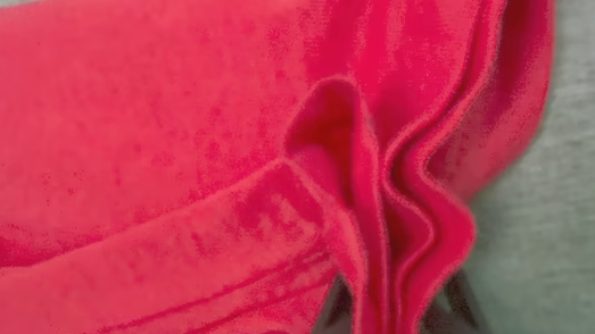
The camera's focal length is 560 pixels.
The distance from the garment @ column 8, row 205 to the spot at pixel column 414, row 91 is 8.2 cm.
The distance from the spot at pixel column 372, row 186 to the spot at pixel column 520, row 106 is 2.9 cm.
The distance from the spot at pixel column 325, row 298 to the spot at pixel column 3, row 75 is 7.8 cm.
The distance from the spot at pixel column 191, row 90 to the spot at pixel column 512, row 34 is 5.7 cm.
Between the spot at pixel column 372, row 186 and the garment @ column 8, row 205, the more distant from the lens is the garment @ column 8, row 205.
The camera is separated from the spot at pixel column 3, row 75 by 12.0 cm.
